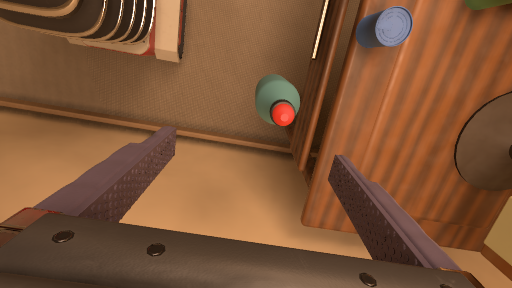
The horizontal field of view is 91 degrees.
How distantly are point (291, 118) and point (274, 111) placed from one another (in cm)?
2.3

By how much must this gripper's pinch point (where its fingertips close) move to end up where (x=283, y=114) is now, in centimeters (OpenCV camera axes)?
(3.5, -4.5, 10.7)

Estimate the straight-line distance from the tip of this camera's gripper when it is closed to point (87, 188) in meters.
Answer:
0.12

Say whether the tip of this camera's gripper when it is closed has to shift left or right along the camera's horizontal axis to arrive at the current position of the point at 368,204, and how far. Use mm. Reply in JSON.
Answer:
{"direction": "right", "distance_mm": 64}

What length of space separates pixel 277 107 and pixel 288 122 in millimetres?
24

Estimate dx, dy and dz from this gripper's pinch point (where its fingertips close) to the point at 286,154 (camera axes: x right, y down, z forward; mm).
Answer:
(172, 50, 1212)

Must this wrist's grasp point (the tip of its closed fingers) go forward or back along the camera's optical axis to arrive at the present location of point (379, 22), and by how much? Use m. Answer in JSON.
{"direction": "forward", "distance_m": 0.211}

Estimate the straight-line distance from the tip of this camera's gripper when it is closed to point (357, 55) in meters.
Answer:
0.42

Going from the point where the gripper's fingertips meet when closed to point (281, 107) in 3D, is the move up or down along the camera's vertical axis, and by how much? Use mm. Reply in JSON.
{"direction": "up", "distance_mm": 55}

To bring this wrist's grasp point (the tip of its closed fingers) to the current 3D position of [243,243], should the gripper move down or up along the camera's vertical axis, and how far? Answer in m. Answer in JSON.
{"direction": "down", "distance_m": 0.021}

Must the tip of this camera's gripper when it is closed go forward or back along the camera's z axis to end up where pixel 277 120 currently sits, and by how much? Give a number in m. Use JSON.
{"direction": "forward", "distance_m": 0.115}

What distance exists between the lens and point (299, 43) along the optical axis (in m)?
1.27

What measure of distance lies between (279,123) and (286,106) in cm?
2.3

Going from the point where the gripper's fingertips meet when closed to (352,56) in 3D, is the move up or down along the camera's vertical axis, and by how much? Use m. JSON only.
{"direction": "up", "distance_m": 0.189}

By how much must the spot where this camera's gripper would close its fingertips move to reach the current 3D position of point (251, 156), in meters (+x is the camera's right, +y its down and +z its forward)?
(-0.022, 0.056, 1.094)

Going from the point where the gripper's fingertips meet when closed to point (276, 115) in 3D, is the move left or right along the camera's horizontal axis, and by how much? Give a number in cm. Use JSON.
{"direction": "right", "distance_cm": 2.7}

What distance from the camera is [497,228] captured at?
48.3 centimetres

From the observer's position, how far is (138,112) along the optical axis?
4.543ft

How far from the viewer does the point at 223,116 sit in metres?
1.39

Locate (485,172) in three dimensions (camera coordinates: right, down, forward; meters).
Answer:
(0.529, 0.066, 0.583)
